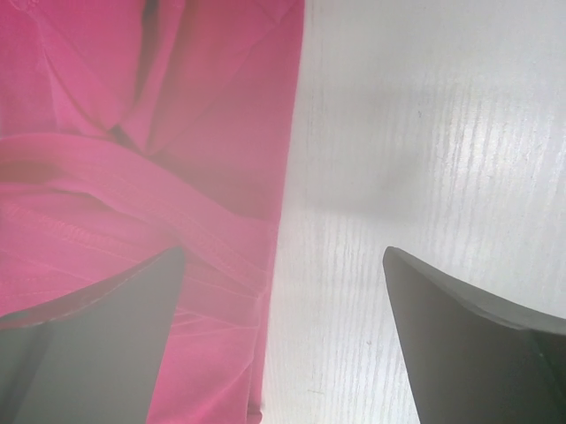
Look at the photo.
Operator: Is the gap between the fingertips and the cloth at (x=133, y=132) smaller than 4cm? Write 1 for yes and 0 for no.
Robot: 0
